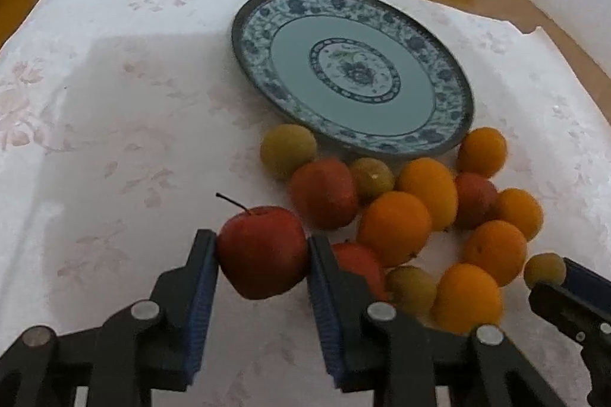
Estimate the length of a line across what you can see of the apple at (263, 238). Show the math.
Actual size ~ 3.0 cm
Edge pixels: (263, 206), (263, 299)
Size in pixels = 299 - 206 = 93 px
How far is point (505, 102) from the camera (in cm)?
26.7
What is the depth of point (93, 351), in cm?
6.6
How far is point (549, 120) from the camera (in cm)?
26.5
